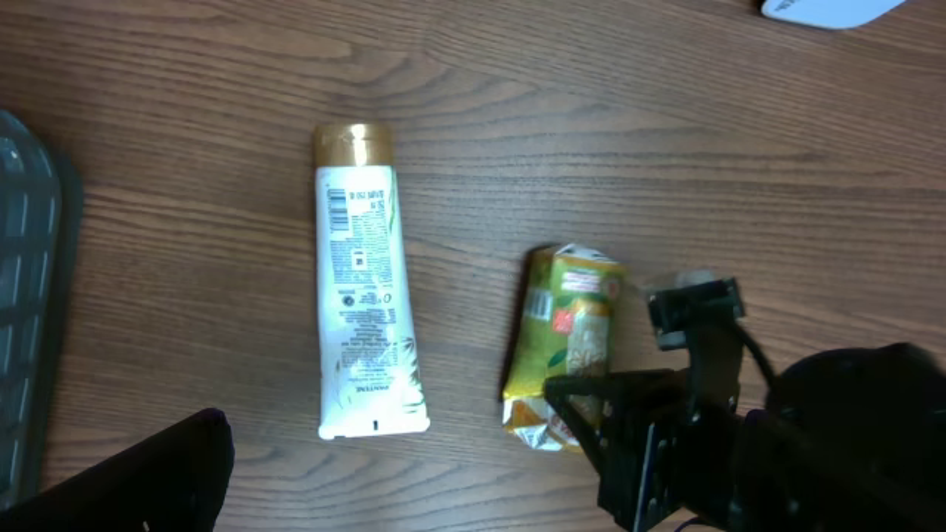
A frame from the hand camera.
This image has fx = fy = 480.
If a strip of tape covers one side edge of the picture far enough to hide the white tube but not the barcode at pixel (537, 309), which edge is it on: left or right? left
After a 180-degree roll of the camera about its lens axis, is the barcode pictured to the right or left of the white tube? left
